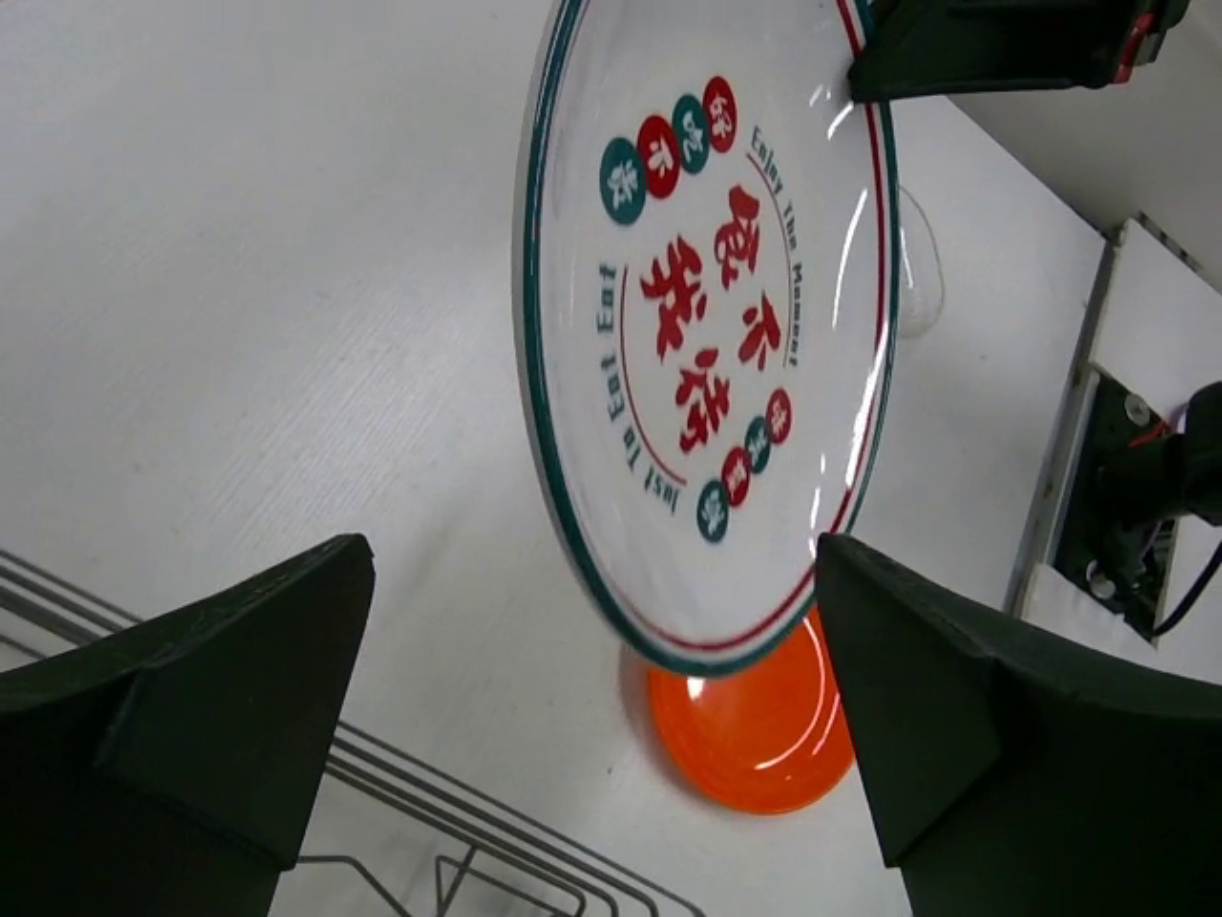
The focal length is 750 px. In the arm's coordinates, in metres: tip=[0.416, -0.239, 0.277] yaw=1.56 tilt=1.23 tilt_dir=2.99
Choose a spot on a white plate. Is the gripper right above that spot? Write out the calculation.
White plate: pixel (707, 234)
Where the gripper would land: (576, 557)
Offset right in the picture ≈ 0.034 m
Offset up in the picture ≈ 0.087 m
Picture right, in the arm's axes = (cos(yaw), sin(yaw)) = (cos(1.56), sin(1.56)) = (0.011, 1.000)
Picture up, in the arm's axes = (-sin(yaw), cos(yaw)) = (-1.000, 0.011)
Move = offset right * picture right + offset up * picture up = 0.034 * (0.011, 1.000) + 0.087 * (-1.000, 0.011) = (-0.087, 0.035) m
Goal = tip + move = (0.416, -0.239) + (-0.087, 0.035) = (0.329, -0.204) m
Distance to move = sqrt((-0.087)^2 + 0.035^2) = 0.094 m
Lined up (within 0.02 m)? 0.094 >= 0.02, so no
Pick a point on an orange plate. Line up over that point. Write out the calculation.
Orange plate: pixel (757, 736)
Where the gripper would land: (576, 557)
Offset right in the picture ≈ 0.189 m
Offset up in the picture ≈ -0.044 m
Picture right, in the arm's axes = (cos(yaw), sin(yaw)) = (cos(1.56), sin(1.56)) = (0.011, 1.000)
Picture up, in the arm's axes = (-sin(yaw), cos(yaw)) = (-1.000, 0.011)
Move = offset right * picture right + offset up * picture up = 0.189 * (0.011, 1.000) + (-0.044) * (-1.000, 0.011) = (0.046, 0.189) m
Goal = tip + move = (0.416, -0.239) + (0.046, 0.189) = (0.462, -0.050) m
Distance to move = sqrt(0.046^2 + 0.189^2) = 0.195 m
Lined up before moving (within 0.02 m)? 0.195 >= 0.02, so no
